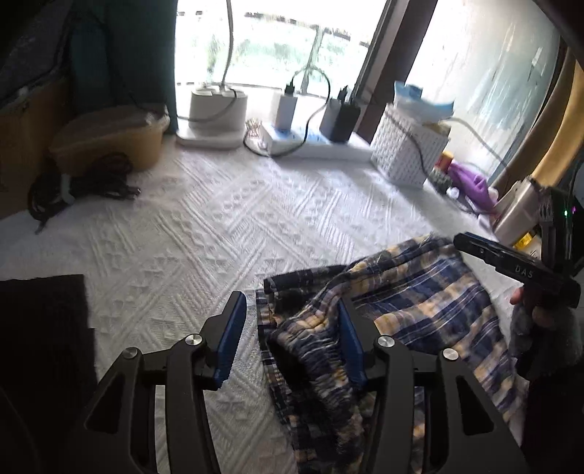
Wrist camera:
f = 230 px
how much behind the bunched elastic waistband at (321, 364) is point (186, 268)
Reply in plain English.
Something like 4.3 cm.

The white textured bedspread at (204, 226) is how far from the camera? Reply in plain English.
19.0 cm from the camera.

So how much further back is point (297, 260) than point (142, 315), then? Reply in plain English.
6.6 cm, approximately.

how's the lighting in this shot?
Bright daylight comes in from the window at the back, leaving the grippers and the left side fairly dark.

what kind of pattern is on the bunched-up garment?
dark with tan and gold ornate print

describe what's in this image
A black gripper reaches over a crumpled dark patterned garment on a white textured cover, with cables, adapters and a white basket in front of a bright window, and another black gripper at the right.

